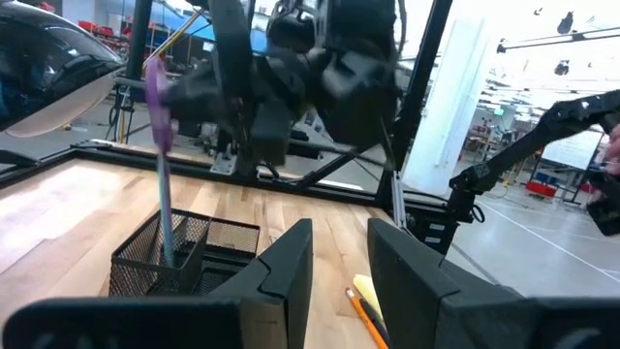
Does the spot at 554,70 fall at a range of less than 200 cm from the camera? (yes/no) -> no
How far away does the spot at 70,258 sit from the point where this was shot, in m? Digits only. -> 0.313
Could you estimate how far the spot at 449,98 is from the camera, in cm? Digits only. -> 293.0
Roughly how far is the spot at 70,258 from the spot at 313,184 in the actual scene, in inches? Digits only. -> 17.2
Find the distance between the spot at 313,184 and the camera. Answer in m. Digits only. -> 0.668
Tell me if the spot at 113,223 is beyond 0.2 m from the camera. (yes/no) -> yes
